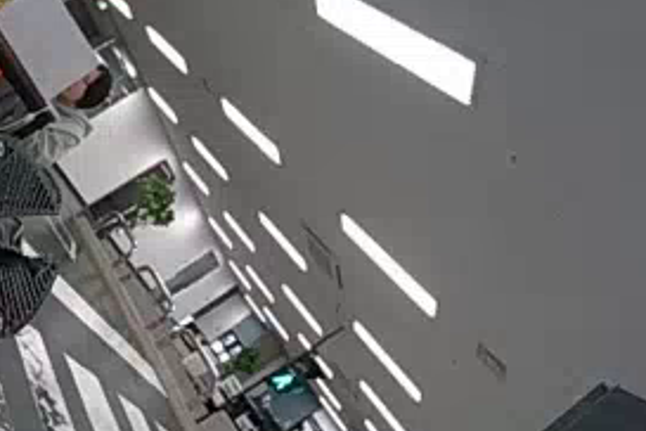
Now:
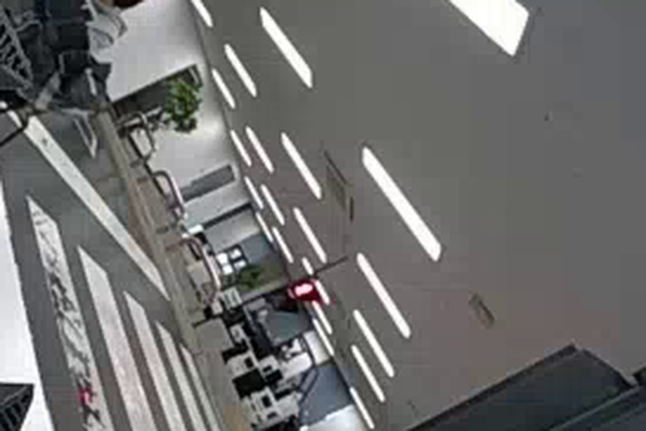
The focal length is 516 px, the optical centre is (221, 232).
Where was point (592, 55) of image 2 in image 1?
[543, 94]
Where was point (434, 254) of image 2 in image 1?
[429, 310]
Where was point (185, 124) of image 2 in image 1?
[162, 217]
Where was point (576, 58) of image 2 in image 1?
[528, 99]
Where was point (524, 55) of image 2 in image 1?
[478, 103]
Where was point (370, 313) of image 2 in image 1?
[376, 382]
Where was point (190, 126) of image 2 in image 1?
[167, 219]
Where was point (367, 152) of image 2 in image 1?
[346, 218]
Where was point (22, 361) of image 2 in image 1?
out of view
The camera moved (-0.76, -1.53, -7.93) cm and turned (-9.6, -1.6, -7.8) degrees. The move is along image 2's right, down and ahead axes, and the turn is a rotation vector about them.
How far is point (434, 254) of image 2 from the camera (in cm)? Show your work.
Match in image 1: (429, 310)
Lens distortion: small
Corrected for the turn = (429, 310) rotated by (9.6, 1.6, 7.8) degrees = (436, 252)
Parallax in x = 436 - 434 = 2 px, too small to triangulate
Depth ≈ 453.5 cm
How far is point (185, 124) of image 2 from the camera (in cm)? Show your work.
Match in image 1: (162, 217)
Lens distortion: small
Corrected for the turn = (162, 217) rotated by (9.6, 1.6, 7.8) degrees = (184, 123)
Parallax in x = 184 - 185 = -1 px, too small to triangulate
Depth ≈ 866.9 cm
